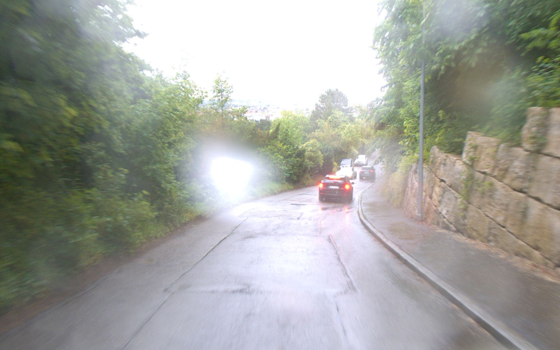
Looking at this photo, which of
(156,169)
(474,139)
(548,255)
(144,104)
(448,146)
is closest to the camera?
(548,255)

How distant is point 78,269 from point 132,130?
20.0 feet

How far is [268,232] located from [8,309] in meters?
9.13

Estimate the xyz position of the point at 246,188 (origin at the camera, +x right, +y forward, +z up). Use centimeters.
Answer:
(-184, 2843, -69)

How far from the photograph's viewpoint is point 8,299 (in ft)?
18.1

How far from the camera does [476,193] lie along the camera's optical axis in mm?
10927

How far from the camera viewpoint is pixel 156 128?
41.0 ft

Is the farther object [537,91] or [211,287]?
[537,91]

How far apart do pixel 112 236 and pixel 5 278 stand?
372cm

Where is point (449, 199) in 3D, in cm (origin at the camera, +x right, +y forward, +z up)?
(427, 1292, -58)

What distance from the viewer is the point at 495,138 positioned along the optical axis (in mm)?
10283

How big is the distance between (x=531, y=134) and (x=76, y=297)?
731cm

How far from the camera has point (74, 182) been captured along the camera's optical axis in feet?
30.4

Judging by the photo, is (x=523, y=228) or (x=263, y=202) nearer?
(x=523, y=228)

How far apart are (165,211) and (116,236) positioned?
11.9 feet

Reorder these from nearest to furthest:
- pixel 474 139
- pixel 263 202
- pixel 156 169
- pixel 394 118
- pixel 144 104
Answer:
pixel 474 139 → pixel 156 169 → pixel 144 104 → pixel 263 202 → pixel 394 118

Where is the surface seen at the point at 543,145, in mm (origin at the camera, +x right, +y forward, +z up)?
(4148, 8028, 445)

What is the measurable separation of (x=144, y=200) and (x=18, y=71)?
4990 mm

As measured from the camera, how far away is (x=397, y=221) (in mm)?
15308

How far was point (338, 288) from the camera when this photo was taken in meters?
7.00

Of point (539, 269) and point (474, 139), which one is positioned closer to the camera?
point (539, 269)

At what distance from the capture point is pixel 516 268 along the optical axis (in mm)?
7388

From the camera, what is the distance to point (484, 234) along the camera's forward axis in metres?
10.2
